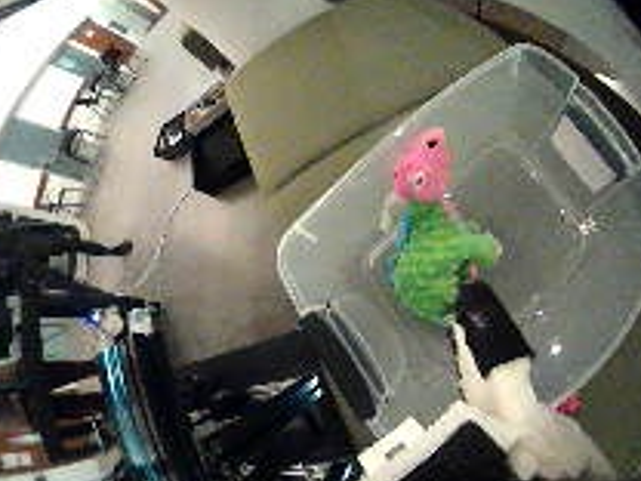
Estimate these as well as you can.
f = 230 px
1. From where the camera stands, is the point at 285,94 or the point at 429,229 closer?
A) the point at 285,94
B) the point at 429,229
B
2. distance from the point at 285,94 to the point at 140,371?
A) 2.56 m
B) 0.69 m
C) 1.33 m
B
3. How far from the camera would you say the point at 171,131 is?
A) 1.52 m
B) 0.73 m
A
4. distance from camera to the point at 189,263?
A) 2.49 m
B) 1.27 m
B
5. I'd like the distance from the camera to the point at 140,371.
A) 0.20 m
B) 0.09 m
A
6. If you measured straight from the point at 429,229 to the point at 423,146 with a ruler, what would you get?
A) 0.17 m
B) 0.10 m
B
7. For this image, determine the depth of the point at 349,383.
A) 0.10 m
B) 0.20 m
B
